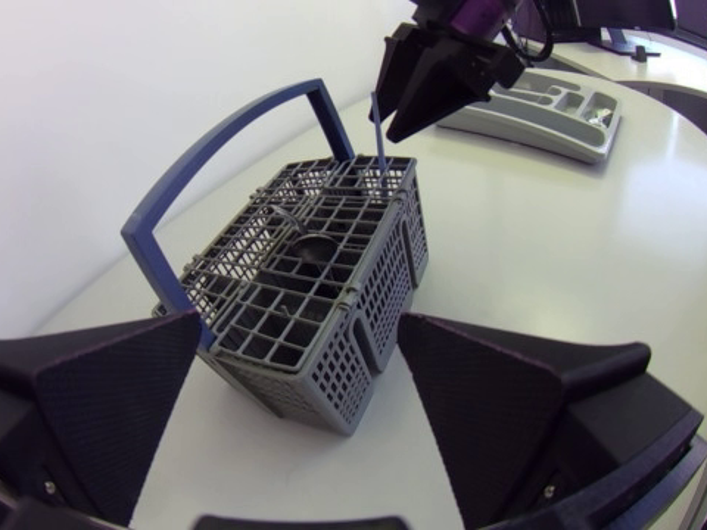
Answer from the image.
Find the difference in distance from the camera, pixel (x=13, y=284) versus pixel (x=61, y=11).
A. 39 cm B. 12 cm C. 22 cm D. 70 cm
B

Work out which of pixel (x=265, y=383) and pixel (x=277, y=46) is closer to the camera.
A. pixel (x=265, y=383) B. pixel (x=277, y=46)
A

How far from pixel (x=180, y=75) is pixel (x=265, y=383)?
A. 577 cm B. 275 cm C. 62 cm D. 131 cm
C

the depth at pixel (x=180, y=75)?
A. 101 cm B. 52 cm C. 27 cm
B

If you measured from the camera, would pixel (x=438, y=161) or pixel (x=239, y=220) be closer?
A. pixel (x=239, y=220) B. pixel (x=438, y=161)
A

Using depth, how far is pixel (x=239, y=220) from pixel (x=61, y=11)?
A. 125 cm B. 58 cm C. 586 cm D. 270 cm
B

